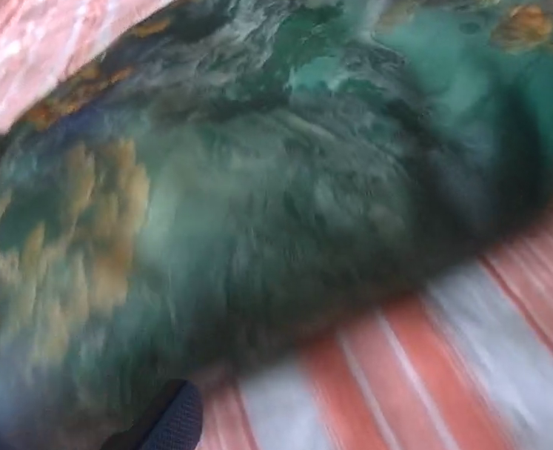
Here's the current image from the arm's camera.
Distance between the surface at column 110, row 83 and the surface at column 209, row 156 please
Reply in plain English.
Straight-line distance, the surface at column 110, row 83 to the surface at column 209, row 156: 0.142 m.
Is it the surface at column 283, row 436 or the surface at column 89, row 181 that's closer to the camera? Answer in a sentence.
Measured from the camera, the closer of the surface at column 283, row 436 and the surface at column 89, row 181 is the surface at column 283, row 436.
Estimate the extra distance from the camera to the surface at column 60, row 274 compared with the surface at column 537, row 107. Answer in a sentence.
Taking the surface at column 537, row 107 as the reference, the surface at column 60, row 274 is farther away by 0.027 m.
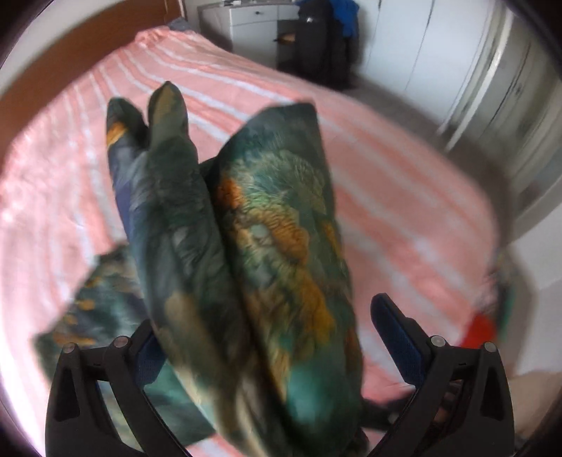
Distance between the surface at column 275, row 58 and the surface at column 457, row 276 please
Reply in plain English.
Straight-line distance, the surface at column 275, row 58 to the surface at column 457, row 276: 1.862 m.
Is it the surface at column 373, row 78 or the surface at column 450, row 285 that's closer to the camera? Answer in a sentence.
Measured from the camera, the closer of the surface at column 373, row 78 and the surface at column 450, row 285 is the surface at column 450, row 285.
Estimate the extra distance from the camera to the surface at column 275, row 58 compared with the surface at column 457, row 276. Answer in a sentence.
Taking the surface at column 457, row 276 as the reference, the surface at column 275, row 58 is farther away by 1.049 m.
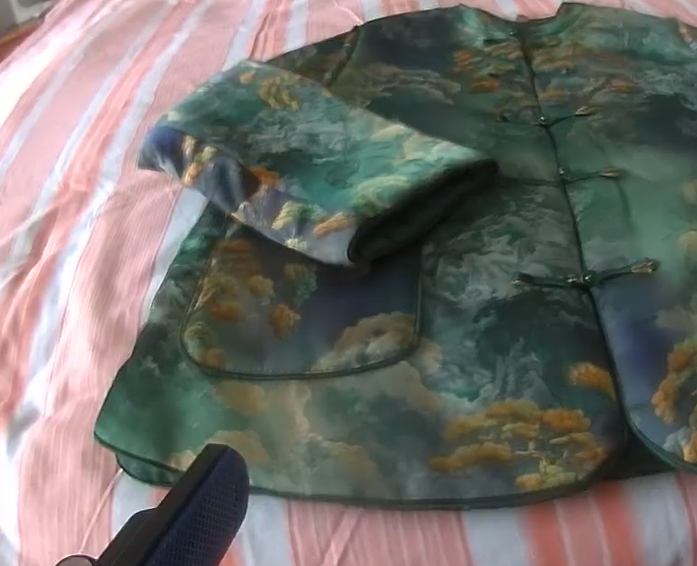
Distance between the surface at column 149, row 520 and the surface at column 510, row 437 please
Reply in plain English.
Straight-line distance, the surface at column 149, row 520 to the surface at column 510, row 437: 0.197 m.
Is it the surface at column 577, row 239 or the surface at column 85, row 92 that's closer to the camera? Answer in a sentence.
Measured from the camera, the closer of the surface at column 577, row 239 and the surface at column 85, row 92 is the surface at column 577, row 239.
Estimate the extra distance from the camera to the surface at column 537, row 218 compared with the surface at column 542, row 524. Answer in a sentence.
Taking the surface at column 542, row 524 as the reference, the surface at column 537, row 218 is farther away by 0.107 m.
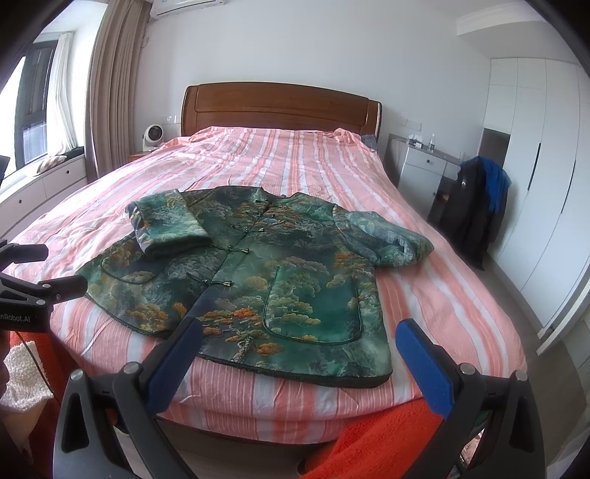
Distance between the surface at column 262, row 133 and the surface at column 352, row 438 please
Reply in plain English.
Straight-line distance, the surface at column 262, row 133 to the surface at column 352, row 438: 1.863 m.
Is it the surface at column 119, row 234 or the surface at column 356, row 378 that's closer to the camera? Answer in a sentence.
Measured from the camera, the closer of the surface at column 119, row 234 and the surface at column 356, row 378 is the surface at column 356, row 378.
